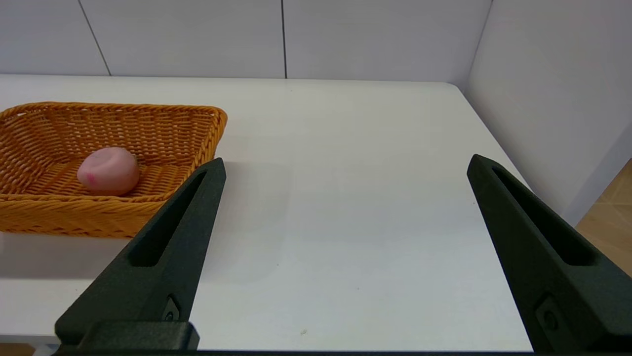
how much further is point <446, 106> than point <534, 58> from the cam ~5.2 in.
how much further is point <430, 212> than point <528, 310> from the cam ~10.9 in.
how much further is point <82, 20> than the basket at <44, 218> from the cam ~12.3 in.
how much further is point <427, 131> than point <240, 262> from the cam ~7.7 in.
